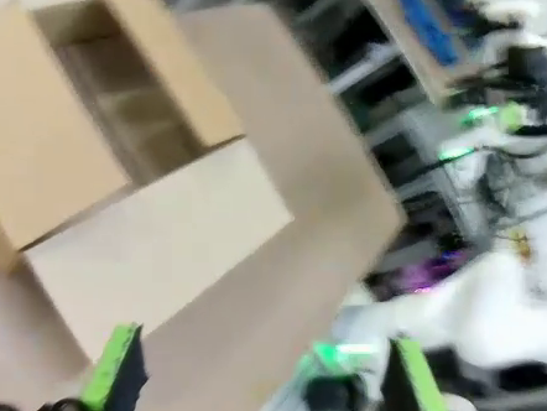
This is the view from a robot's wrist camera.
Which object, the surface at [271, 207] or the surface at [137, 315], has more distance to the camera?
the surface at [271, 207]
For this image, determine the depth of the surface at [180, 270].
about 0.46 metres
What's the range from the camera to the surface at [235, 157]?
about 0.58 metres
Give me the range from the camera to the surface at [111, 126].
about 0.58 metres
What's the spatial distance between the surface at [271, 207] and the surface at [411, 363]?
about 0.48 metres
